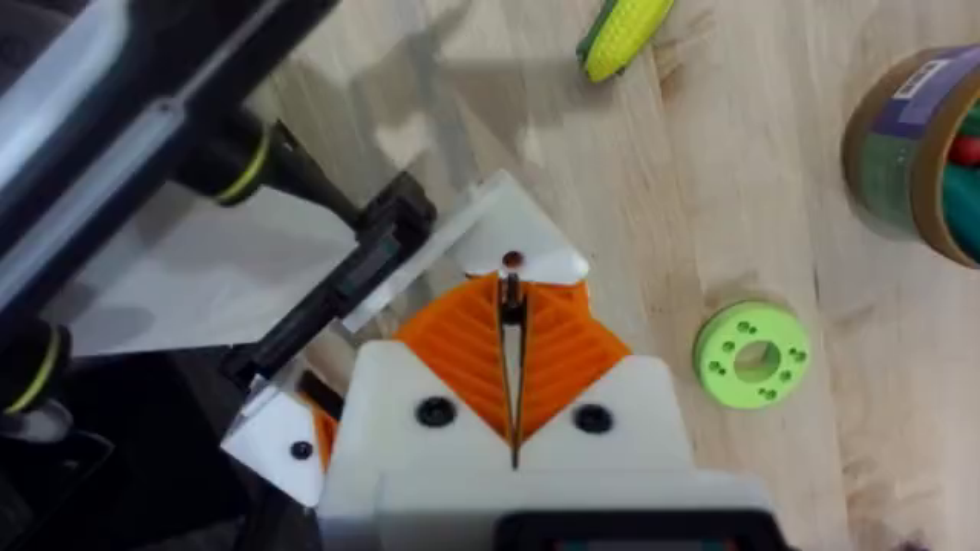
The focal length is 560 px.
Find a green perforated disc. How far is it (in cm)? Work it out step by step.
Location: (754, 343)
Edges: (694, 355), (809, 355)
Size in pixels = 809 - 694 = 115 px
Actual size ≈ 9.2 cm
Distance = focal length × actual size / size in pixels = 560 × 9.2 / 115 = 44.8 cm
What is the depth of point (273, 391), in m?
0.243
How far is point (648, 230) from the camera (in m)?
0.422
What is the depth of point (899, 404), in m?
0.489
